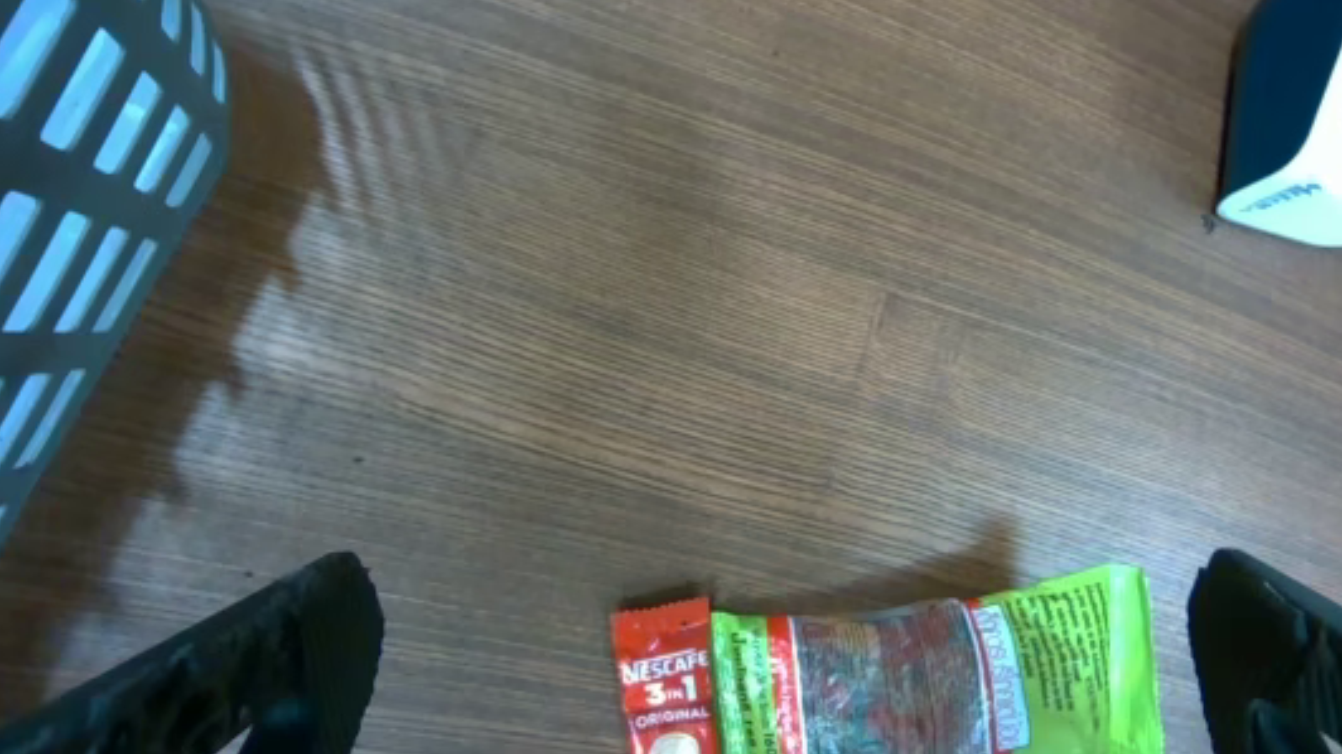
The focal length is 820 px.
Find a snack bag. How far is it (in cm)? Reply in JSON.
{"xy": [1007, 674], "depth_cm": 28.6}
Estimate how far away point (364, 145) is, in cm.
27.9
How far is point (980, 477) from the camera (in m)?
0.335
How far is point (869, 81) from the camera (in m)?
0.339
